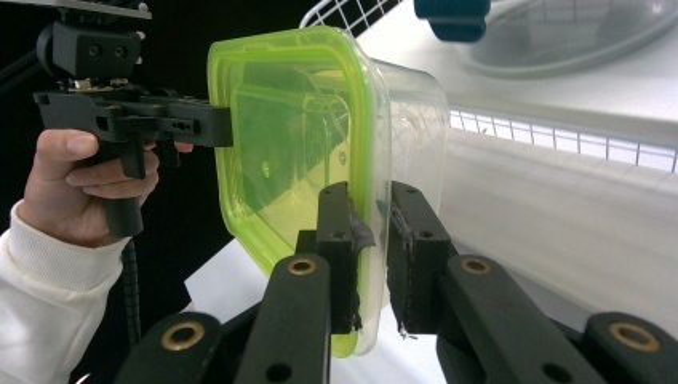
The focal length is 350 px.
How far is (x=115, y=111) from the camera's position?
19.7 centimetres

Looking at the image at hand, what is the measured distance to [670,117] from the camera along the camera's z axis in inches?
5.42

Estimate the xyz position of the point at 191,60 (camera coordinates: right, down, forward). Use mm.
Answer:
(-463, -420, 1093)

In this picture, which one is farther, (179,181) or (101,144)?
(179,181)

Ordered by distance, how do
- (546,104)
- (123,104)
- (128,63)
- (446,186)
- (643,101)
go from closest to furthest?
(643,101) → (546,104) → (123,104) → (128,63) → (446,186)

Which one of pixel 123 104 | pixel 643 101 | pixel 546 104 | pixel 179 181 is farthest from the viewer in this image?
pixel 179 181

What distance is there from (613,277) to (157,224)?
1228 millimetres

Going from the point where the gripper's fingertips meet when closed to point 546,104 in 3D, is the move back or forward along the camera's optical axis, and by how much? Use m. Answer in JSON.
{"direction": "forward", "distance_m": 0.062}

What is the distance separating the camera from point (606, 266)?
28.4 centimetres

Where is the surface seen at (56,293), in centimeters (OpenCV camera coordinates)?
(-23.1, 8.3, 28.3)

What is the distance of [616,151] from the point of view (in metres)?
0.351

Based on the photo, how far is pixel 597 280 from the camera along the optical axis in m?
0.280

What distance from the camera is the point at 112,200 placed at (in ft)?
0.835

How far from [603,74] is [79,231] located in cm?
36.2

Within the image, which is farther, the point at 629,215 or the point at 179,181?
the point at 179,181

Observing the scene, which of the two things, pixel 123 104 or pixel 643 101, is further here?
pixel 123 104

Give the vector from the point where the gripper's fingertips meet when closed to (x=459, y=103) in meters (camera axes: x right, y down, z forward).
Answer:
(0.069, -0.065, 0.107)

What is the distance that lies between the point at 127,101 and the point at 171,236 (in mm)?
1097

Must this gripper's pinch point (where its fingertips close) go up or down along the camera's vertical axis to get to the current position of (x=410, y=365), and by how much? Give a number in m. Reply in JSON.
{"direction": "down", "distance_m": 0.151}

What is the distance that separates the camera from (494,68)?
8.21 inches

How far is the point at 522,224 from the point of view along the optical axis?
1.132 ft

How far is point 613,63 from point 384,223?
0.524 ft

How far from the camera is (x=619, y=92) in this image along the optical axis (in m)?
0.157

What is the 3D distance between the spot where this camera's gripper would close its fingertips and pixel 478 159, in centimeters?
36.6

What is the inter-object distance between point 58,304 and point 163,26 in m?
0.974

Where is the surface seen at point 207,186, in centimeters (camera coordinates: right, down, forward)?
(-46.8, -2.3, 124.4)

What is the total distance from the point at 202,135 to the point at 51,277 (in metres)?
0.197
